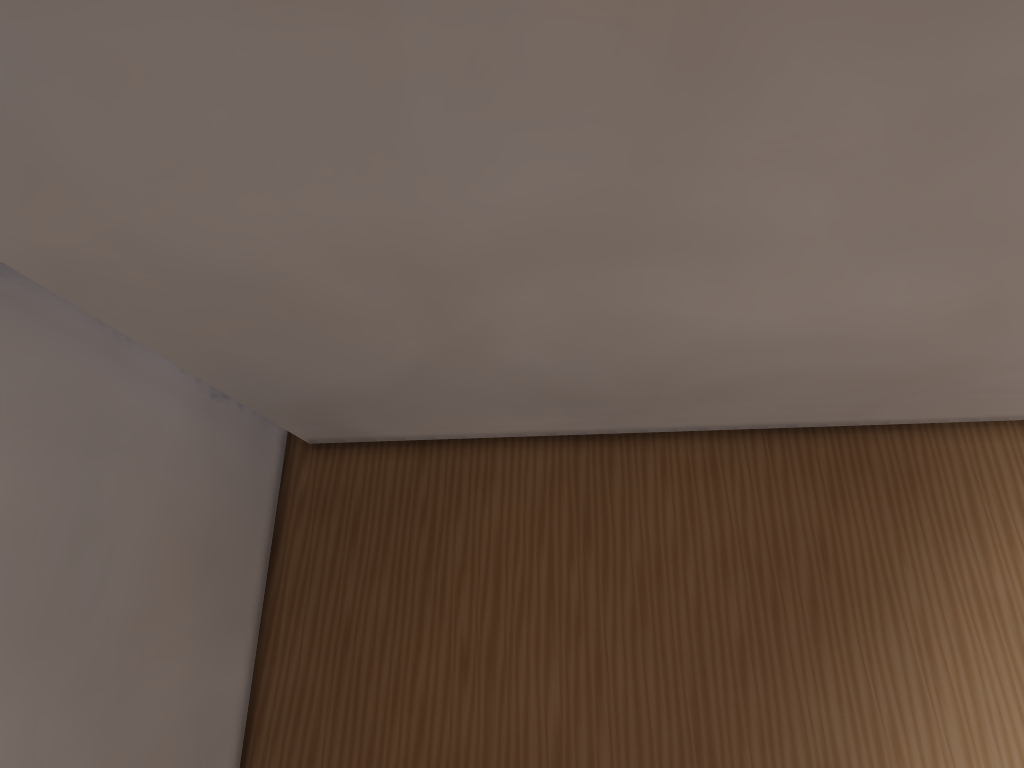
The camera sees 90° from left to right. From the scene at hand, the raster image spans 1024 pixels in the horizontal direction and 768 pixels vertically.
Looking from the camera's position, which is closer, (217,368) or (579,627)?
(217,368)

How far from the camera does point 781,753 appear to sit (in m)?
0.83

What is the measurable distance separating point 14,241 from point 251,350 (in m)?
0.24

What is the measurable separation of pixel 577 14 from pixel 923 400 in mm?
931

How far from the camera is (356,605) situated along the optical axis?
0.94m

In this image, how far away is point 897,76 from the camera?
30.2 cm

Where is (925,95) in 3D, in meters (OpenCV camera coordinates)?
(0.255, -0.178, 0.314)

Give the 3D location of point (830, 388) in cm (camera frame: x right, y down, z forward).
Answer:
(50.4, 0.7, 80.7)

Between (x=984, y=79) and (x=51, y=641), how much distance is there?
0.92 metres

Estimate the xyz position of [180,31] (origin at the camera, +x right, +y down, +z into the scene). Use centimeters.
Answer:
(-17.5, -18.6, 26.9)

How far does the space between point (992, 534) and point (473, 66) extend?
1190 millimetres

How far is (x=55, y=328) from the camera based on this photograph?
1.826 ft

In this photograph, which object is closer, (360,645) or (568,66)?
(568,66)

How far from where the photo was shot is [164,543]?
707mm

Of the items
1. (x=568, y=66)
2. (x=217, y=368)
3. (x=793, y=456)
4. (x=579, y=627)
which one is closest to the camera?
(x=568, y=66)

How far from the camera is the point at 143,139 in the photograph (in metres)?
0.33

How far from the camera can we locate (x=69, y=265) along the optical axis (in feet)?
1.51

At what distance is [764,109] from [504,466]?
0.80m

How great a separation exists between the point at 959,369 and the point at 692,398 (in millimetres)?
370

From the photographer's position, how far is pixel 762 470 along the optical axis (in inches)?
39.00

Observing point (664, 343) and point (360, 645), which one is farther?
point (360, 645)

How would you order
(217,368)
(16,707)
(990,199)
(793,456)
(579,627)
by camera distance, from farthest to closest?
(793,456) → (579,627) → (217,368) → (16,707) → (990,199)

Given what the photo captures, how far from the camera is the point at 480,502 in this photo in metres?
1.00
